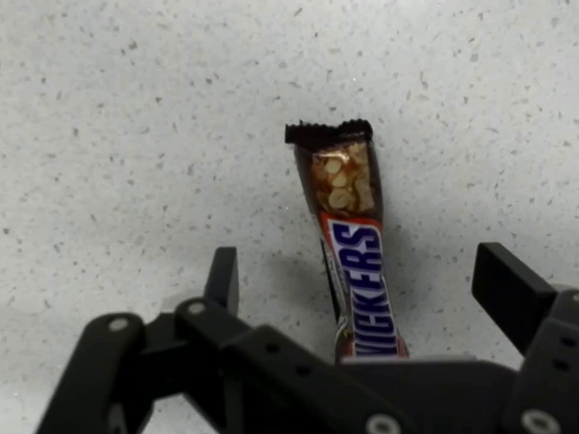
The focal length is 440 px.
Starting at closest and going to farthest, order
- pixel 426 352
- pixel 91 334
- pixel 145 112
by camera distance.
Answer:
pixel 91 334, pixel 145 112, pixel 426 352

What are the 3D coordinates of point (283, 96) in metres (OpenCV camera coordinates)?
(-0.002, -0.049, 0.177)

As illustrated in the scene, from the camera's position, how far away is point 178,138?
17.8cm

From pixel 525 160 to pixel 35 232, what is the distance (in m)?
0.215

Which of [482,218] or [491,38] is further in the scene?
[482,218]

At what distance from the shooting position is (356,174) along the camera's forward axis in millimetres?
167

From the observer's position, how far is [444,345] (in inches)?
8.80

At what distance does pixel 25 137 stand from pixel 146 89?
0.053 m

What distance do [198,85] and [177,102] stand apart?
11 millimetres

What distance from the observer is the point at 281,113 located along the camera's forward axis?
0.589 feet

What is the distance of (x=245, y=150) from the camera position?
0.183 meters

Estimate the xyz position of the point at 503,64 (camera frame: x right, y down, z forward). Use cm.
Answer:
(8.7, -6.2, 18.2)

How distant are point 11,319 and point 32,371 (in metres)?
0.029

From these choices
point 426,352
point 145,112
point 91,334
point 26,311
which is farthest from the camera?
point 426,352

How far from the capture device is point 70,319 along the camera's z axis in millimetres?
199

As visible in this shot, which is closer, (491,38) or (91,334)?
(91,334)

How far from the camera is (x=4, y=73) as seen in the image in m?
0.164

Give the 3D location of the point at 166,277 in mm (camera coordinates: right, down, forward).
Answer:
(-56, 27, 198)

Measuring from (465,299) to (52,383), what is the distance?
20.3 centimetres

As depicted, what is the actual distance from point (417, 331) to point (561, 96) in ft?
0.401

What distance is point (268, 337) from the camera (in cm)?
9.2

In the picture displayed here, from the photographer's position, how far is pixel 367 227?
17.1 cm

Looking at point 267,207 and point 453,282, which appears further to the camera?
point 453,282
